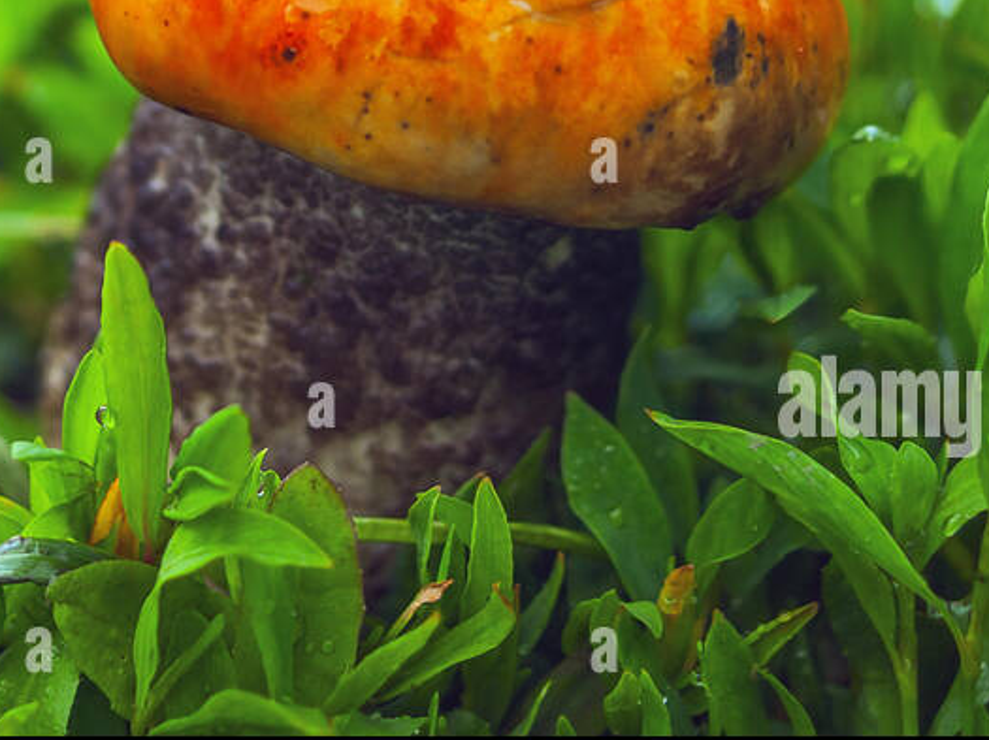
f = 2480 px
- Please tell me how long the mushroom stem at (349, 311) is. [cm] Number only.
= 5
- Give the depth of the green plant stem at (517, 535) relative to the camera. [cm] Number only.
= 23
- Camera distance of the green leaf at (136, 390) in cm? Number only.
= 21
